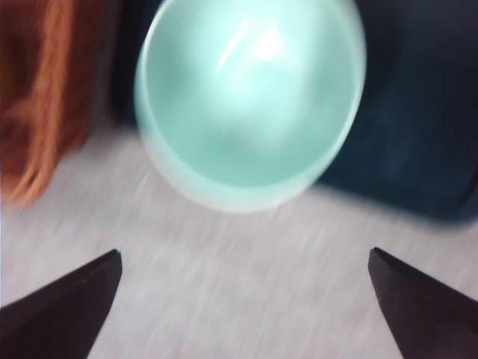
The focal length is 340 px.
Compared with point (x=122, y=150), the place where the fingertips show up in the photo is lower.
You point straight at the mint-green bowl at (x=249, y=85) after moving 0.1 in right and 1.9 in up.
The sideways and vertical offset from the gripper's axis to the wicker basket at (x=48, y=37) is 4.6 in left and 3.1 in up.
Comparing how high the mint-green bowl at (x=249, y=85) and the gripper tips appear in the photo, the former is higher.
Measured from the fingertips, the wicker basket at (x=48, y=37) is 7.1 in away.
